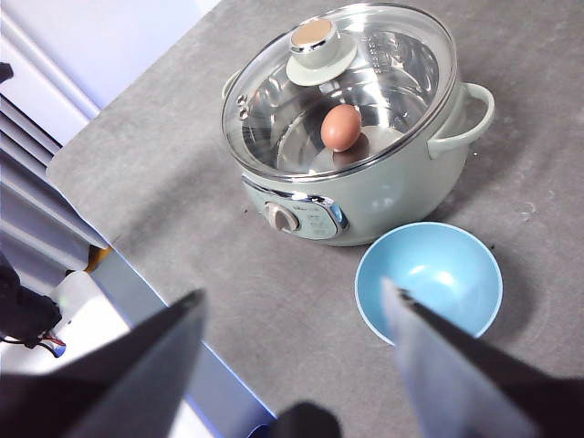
- How far off is the steamer near (382, 197) from whoever took this picture?
a: 0.372 meters
b: 0.599 meters
c: 0.966 meters
- a
- For this image, is the egg near (341, 126) less than 0.24 meters away from the camera?
a: No
b: Yes
- a
- When you look at this photo, can you tell me which of the two, the plate near (429, 277) or the spot at pixel (456, 408), is positioned farther away from the camera that took it?
a: the plate near (429, 277)
b: the spot at pixel (456, 408)
- a
